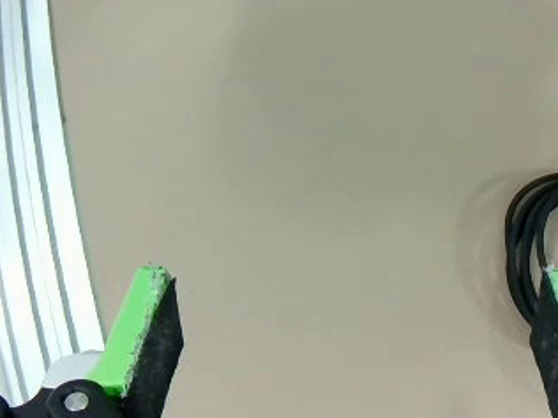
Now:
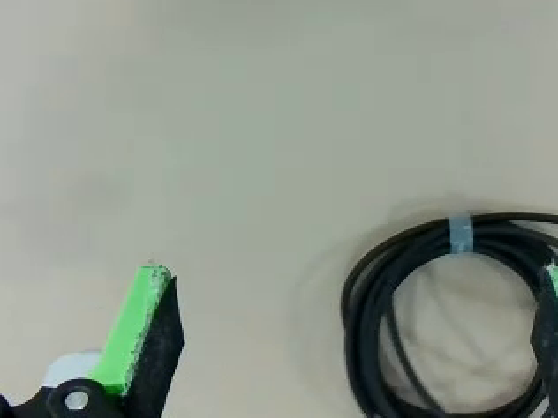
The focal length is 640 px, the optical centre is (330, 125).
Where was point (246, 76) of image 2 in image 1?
[465, 40]
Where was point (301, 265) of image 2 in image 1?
[479, 181]
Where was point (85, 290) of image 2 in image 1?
[291, 158]
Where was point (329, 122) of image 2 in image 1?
[519, 87]
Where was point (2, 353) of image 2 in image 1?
[182, 196]
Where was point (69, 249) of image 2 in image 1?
[287, 123]
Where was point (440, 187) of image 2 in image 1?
out of view
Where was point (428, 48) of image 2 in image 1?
out of view
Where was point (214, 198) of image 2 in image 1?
[424, 115]
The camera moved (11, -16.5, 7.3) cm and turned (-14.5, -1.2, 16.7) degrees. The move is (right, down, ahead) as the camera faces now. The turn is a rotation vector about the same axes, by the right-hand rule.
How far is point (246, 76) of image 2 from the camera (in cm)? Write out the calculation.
Match in image 1: (465, 40)
Lens distortion: small
With the camera's turn undone = (465, 40) rotated by (14.5, 1.2, -16.7) degrees = (432, -174)
Disparity in y = -174 − 76 = -250 px
Pixels from centre = -174 − 125 = -299 px
Depth = (focal length × move down − pixels from centre × move ahead) ÷ disparity = (640 × (-16.5) − (-299) × 7.3) ÷ (-250) = (-10560 − (-2182.7)) ÷ (-250) = -8377.3 ÷ (-250) = 33.5 cm
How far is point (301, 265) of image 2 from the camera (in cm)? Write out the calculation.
Match in image 1: (479, 181)
Lens distortion: small
With the camera's turn undone = (479, 181) rotated by (14.5, 1.2, -16.7) degrees = (482, -29)
Disparity in y = -29 − 265 = -294 px
Pixels from centre = -29 − 125 = -154 px
Depth = (focal length × move down − pixels from centre × move ahead) ÷ disparity = (640 × (-16.5) − (-154) × 7.3) ÷ (-294) = (-10560 − (-1124.2)) ÷ (-294) = -9435.8 ÷ (-294) = 32.1 cm
